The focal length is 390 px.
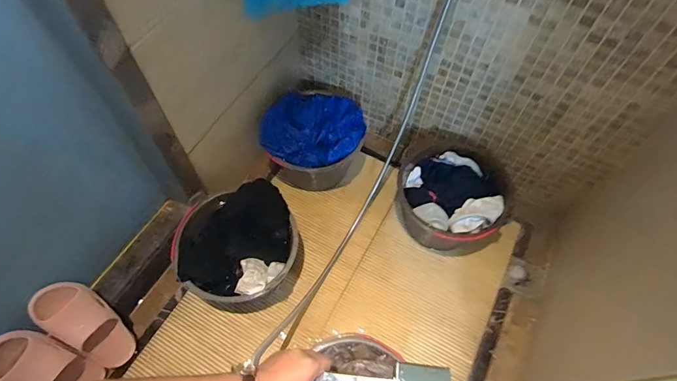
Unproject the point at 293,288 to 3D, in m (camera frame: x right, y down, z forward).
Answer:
(-0.111, 0.243, 0.959)

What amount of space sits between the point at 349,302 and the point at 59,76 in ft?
2.41

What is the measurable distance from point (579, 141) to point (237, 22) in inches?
31.25

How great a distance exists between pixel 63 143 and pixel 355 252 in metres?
0.68

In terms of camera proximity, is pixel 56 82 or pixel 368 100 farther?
pixel 368 100

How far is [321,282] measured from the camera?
0.97 meters

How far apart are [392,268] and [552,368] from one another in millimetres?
406

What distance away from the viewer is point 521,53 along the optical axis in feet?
2.63

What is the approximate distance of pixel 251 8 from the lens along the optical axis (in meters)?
0.70

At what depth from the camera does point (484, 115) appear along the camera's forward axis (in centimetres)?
96.9

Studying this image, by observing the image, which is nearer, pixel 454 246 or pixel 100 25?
pixel 100 25

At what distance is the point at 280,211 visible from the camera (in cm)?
88.3

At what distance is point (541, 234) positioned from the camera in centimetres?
106.5

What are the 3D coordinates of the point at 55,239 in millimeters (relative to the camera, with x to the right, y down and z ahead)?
(-531, 91, 716)

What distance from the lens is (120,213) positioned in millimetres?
815

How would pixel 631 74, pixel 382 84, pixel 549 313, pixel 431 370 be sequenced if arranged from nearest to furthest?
pixel 431 370 < pixel 631 74 < pixel 549 313 < pixel 382 84

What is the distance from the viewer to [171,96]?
0.75 metres

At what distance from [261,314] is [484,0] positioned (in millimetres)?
827

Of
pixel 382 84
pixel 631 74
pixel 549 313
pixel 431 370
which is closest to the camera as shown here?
pixel 431 370

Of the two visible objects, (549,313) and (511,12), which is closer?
(511,12)

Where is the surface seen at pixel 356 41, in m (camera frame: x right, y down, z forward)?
(0.046, -0.381, 0.993)

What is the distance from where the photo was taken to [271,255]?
87.9 cm

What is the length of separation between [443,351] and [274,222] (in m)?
0.48
